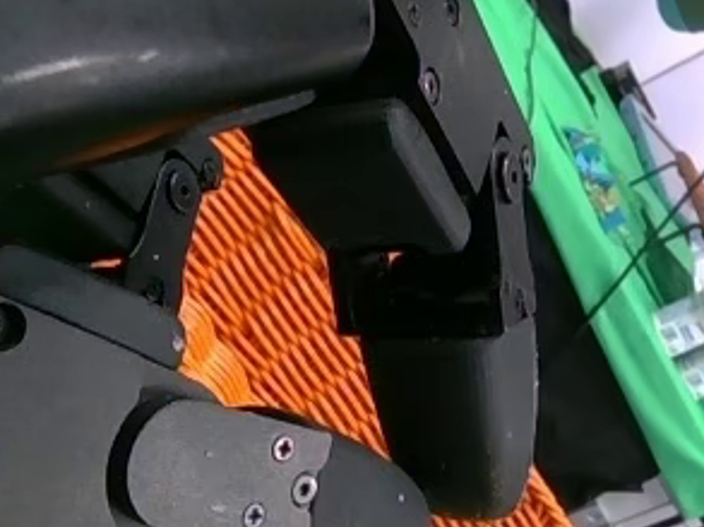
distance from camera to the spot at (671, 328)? 93.0 centimeters
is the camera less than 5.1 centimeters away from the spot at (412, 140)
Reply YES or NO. NO
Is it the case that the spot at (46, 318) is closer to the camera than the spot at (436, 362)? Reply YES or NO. YES
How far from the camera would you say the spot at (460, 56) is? 11.9 centimeters
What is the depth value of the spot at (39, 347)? 8.9 centimeters
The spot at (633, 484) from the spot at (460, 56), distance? 90.5 centimeters
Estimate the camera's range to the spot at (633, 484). 94.3 centimeters
